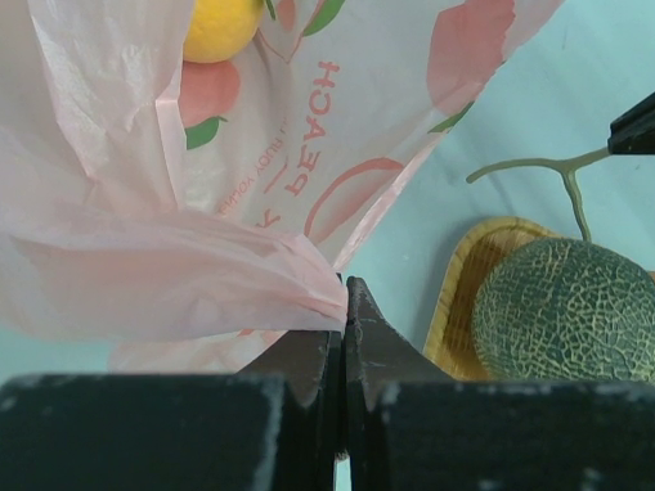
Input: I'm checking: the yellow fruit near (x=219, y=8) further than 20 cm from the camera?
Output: Yes
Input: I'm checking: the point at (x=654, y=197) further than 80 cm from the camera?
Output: No
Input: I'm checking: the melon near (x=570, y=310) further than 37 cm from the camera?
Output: No
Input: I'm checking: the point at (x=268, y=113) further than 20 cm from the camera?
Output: Yes
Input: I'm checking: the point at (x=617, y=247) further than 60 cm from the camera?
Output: No
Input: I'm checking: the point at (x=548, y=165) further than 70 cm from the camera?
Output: No
